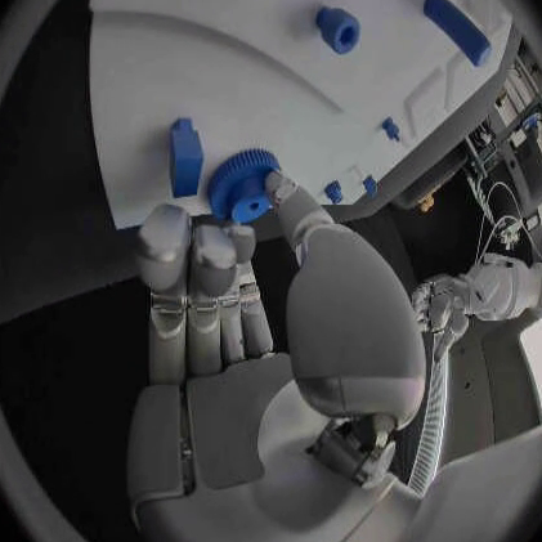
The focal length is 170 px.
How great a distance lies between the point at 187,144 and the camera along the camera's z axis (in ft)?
0.205

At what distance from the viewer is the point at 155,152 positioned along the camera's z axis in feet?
0.241

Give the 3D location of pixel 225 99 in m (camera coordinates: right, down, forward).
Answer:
(-0.023, -0.068, 0.069)

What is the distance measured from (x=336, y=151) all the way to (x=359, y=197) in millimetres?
241

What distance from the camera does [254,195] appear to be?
4.53 inches

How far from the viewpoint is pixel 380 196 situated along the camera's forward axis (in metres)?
0.425

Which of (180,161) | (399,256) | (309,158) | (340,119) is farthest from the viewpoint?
(399,256)

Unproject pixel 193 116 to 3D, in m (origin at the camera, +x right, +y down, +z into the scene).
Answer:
(-0.039, -0.061, 0.068)

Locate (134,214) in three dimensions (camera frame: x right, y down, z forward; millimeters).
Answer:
(-99, -31, 101)

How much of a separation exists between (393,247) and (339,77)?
2.122 metres

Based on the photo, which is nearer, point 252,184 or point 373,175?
point 252,184

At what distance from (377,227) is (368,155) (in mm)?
1759

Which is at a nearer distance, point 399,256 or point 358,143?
point 358,143

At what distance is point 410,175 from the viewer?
14.86 inches

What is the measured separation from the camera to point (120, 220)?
97 millimetres

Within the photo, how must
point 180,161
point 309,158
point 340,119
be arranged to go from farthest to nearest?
point 309,158 → point 340,119 → point 180,161

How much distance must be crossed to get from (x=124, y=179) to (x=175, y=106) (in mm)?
48

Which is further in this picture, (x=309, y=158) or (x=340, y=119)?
(x=309, y=158)

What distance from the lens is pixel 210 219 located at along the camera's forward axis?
16.3 centimetres

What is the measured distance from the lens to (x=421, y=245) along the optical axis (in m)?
1.844

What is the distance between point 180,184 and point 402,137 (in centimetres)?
25.1

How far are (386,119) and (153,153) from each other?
0.199 meters

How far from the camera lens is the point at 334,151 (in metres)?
0.146
